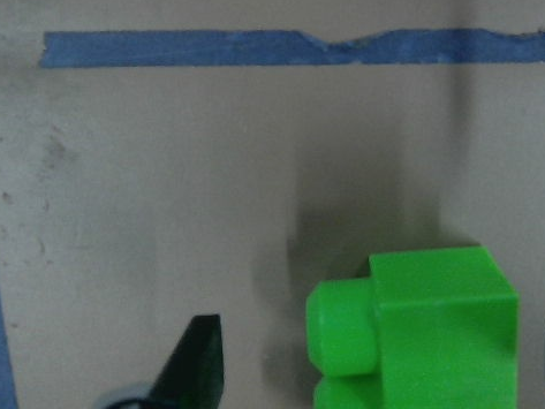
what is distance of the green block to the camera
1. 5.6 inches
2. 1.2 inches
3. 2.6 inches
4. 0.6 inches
1. 5.6 inches
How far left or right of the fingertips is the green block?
0.3 inches to the right
